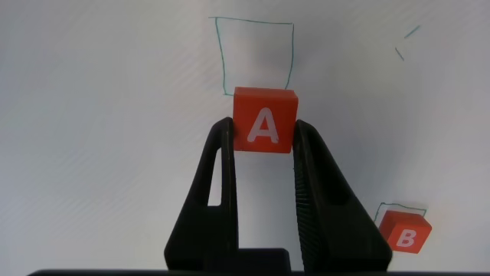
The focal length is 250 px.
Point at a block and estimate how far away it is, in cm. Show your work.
Position in the image: (264, 106)
Opposite edges: (263, 151), (266, 88)
Size in the image = √((266 − 263)² + (151 − 88)²) = 63 px
Actual size ≈ 3.0 cm
Depth = focal length × actual size / size in the image = 250 × 3.0 / 63 = 11.9 cm
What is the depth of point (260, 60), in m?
0.161
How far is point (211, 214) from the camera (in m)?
0.078
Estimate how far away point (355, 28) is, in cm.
15.2
